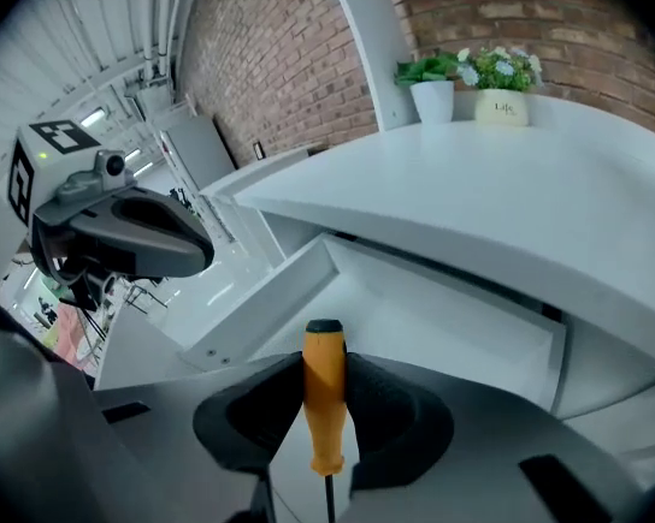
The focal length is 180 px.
**Question:** Quick one: depth of the orange plastic-handled screwdriver at (325,403)? Tell me briefly.
**Answer:** 3.5 inches.

**Question:** Looking at this photo, is point (242,178) farther from the camera than the open white drawer at (425,311)? Reply YES or NO.
**Answer:** YES

**Question:** Tell me the distance between the camera and point (276,113). Tell me briefly.
**Answer:** 37.7 inches, roughly.

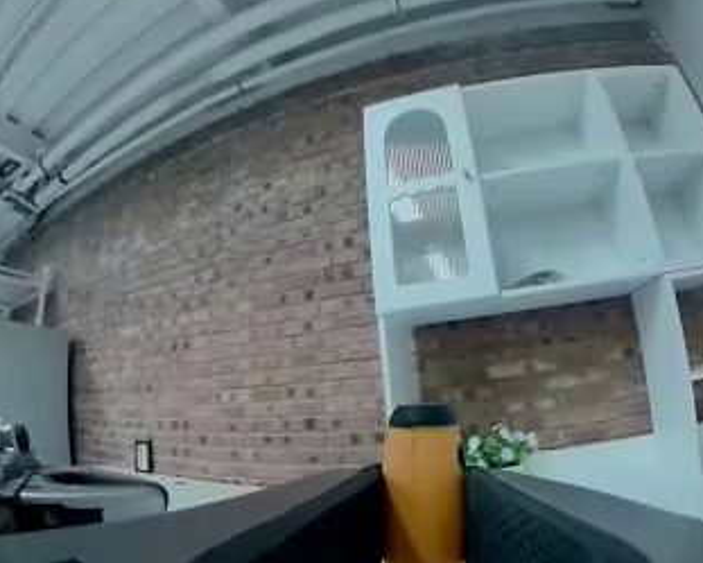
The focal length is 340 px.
**Question:** Quick one: depth of the screwdriver at (426,550)? Tell me briefly.
**Answer:** 3.5 inches.

**Question:** Looking at this photo, is point (222,161) farther from the camera than point (457,392)? Reply YES or NO.
**Answer:** YES

**Question:** Tell me the distance between the camera and point (172,37). Tell me briefly.
**Answer:** 65.3 inches, roughly.

